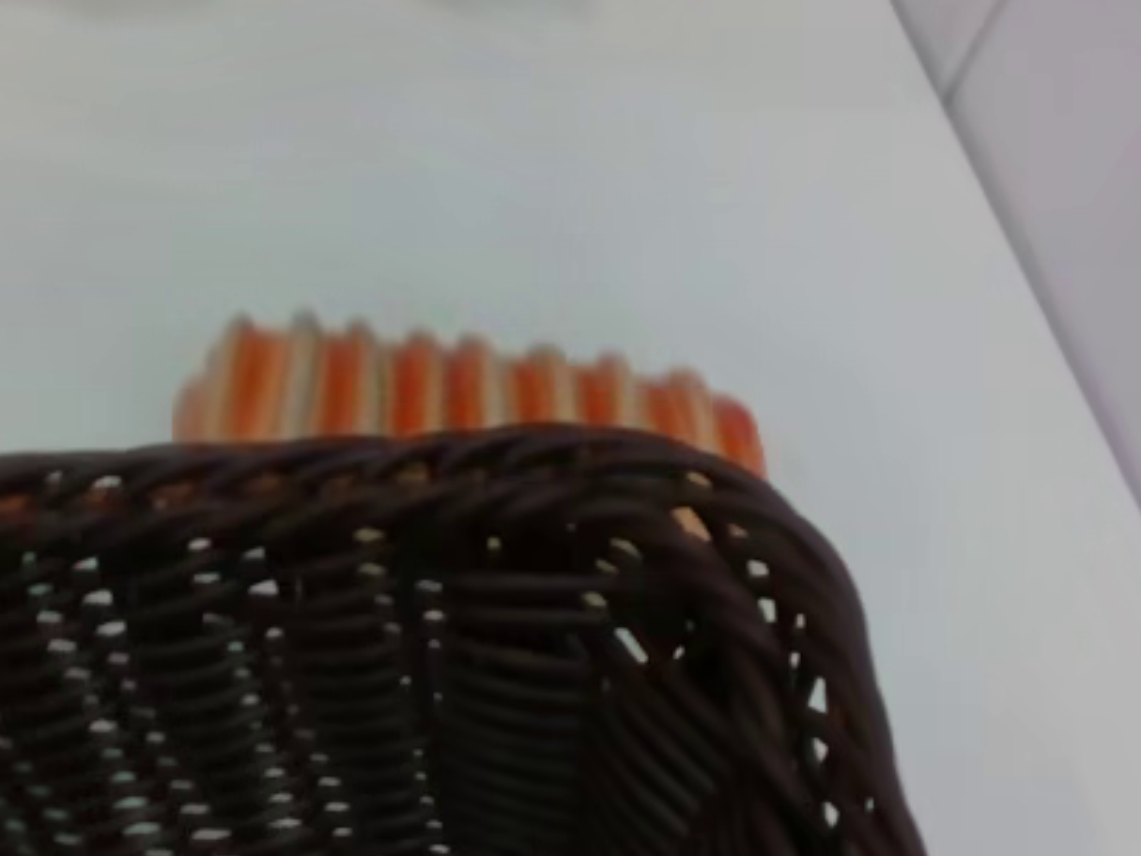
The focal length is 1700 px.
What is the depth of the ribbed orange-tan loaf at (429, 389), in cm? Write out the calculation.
Real size ≈ 13.5 cm
Edges: (200, 376), (743, 407)
Size in the image = √((743 - 200)² + (407 - 376)²) = 544 px
Distance from the camera = focal length · real size / size in the image = 1700 · 13.5 / 544 = 42.2 cm
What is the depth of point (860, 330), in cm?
51.1
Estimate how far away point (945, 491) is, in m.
0.476
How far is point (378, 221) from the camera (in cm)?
49.5
